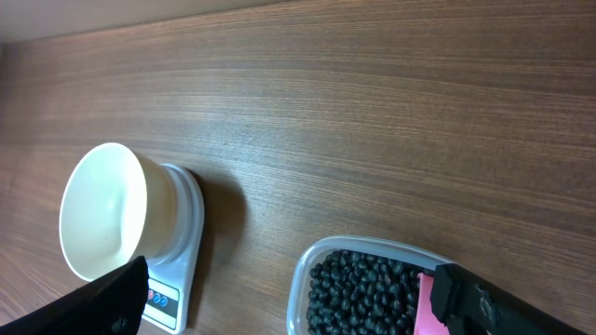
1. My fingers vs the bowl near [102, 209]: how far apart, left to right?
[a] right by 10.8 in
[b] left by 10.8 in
[b]
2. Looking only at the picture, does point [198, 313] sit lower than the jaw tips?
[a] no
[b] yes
[b]
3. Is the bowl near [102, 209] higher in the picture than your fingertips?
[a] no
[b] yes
[b]
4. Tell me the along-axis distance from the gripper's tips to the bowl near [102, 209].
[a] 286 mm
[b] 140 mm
[a]
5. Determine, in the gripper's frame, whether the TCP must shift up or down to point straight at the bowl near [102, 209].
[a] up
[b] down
[b]
